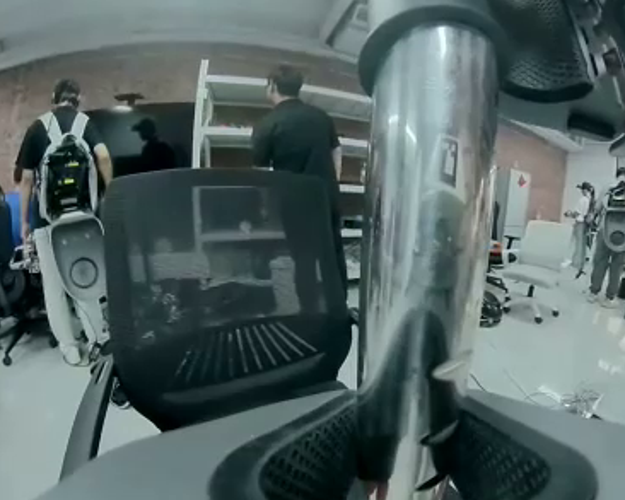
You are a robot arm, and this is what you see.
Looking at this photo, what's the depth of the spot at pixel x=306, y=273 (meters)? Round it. The depth is 0.63 m.
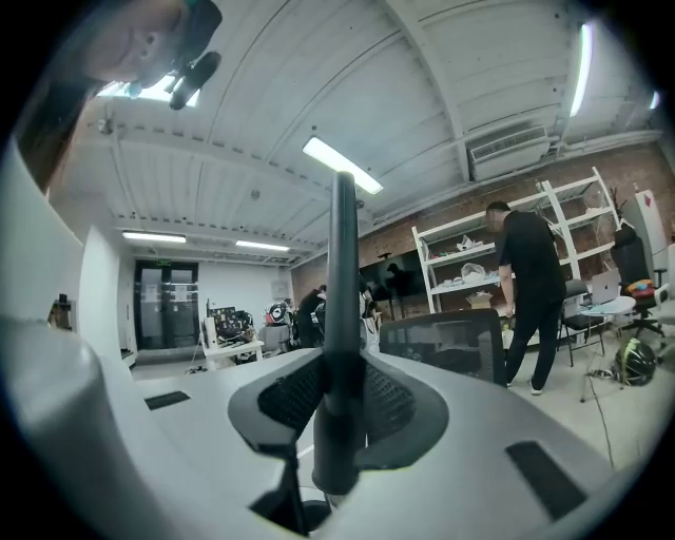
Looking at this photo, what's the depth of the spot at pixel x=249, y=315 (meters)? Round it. The depth is 3.10 m.
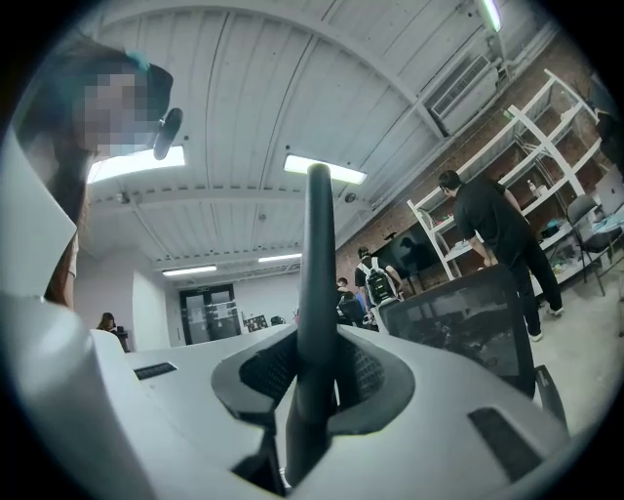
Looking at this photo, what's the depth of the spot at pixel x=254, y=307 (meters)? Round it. The depth is 4.84 m.
